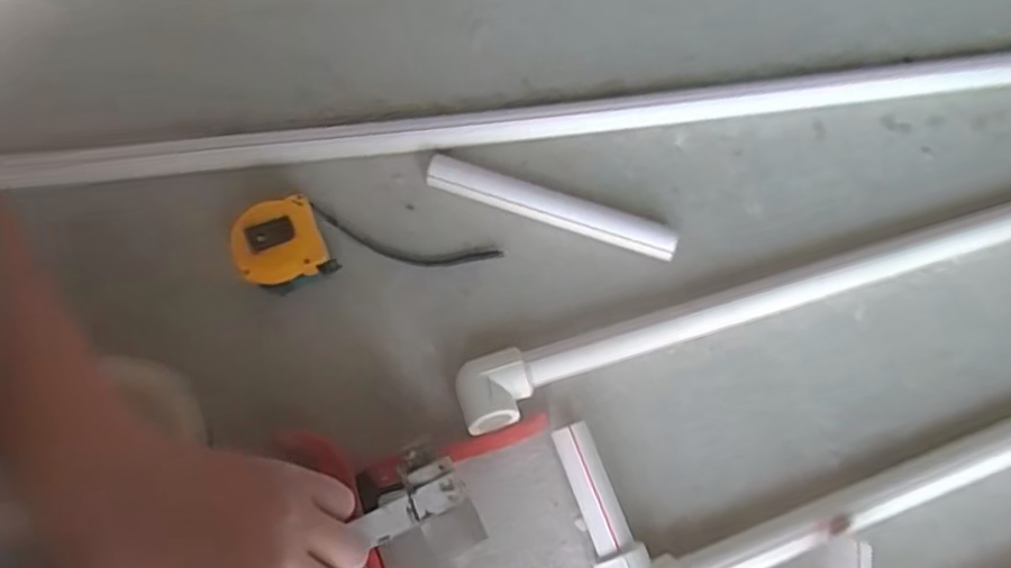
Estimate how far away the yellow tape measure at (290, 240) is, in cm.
53.3
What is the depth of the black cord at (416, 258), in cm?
54.6
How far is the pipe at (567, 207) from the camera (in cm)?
55.2
